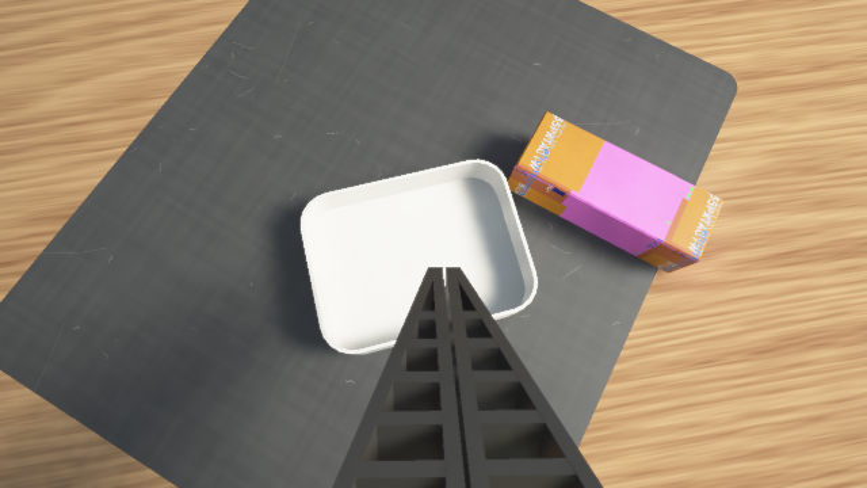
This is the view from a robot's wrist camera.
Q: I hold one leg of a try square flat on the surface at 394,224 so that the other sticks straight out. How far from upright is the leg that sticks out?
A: approx. 0°
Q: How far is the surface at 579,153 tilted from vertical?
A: approx. 90°
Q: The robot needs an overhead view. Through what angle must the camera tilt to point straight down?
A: approx. 15°
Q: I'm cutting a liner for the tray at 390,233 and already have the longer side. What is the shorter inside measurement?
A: approx. 73 millimeters
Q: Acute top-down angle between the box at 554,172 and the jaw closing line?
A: approx. 30°
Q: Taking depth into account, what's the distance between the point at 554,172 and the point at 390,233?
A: approx. 84 millimeters
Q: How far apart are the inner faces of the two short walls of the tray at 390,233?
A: approx. 96 millimeters
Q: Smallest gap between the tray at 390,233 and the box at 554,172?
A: approx. 4 millimeters
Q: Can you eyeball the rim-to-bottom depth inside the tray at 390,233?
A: approx. 19 millimeters
